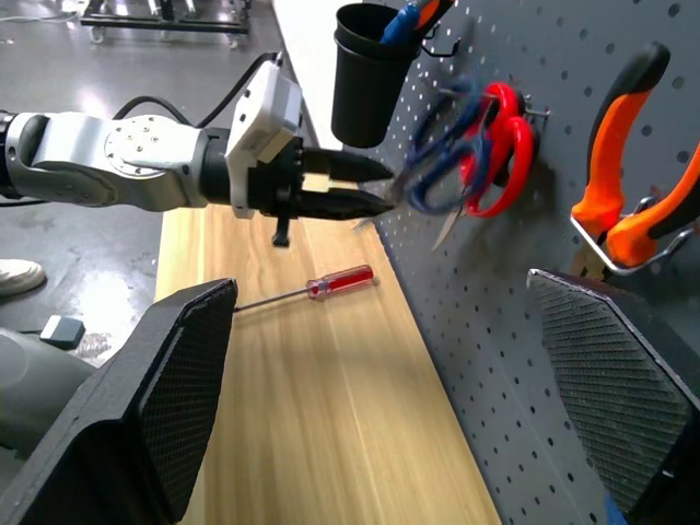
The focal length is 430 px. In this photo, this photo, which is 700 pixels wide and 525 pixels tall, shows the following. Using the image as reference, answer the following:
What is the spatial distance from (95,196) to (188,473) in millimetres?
304

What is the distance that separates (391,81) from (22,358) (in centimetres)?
42.8

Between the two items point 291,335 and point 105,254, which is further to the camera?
point 105,254

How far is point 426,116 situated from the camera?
44.6 centimetres

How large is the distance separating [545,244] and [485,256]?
0.259 ft

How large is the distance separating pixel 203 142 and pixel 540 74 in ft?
0.779

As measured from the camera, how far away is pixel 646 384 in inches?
2.59

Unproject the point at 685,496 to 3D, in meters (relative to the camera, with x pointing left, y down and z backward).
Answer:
(-0.051, 0.035, -0.063)

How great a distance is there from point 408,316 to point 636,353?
0.443m

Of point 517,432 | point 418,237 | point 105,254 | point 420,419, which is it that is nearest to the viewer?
point 517,432

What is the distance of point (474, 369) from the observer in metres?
0.399

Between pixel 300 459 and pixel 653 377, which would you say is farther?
pixel 300 459

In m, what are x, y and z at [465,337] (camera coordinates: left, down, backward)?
(-0.116, 0.075, -0.411)

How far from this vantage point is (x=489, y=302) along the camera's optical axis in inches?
14.45

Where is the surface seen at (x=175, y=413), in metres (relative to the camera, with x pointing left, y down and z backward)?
(0.027, 0.025, -0.069)

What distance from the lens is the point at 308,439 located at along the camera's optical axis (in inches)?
15.02

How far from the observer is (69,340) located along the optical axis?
3.790 feet

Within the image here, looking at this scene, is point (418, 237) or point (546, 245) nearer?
point (546, 245)

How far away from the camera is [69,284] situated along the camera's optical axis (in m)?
1.319

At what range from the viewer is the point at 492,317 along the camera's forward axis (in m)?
0.365

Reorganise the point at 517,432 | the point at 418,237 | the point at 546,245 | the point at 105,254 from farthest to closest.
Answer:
the point at 105,254 → the point at 418,237 → the point at 517,432 → the point at 546,245

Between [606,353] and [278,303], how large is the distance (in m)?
0.432

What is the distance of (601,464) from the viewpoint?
79 mm
